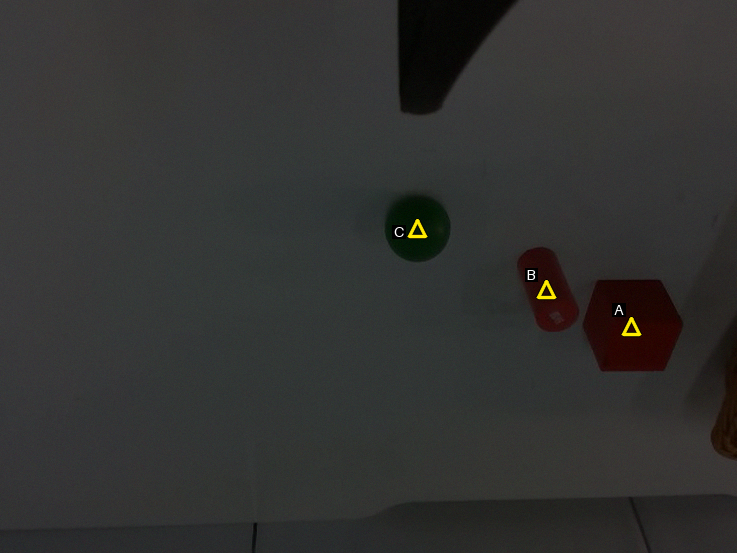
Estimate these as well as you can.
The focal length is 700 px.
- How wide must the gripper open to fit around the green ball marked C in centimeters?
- 4.3 cm
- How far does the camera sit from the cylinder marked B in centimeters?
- 47.1 cm
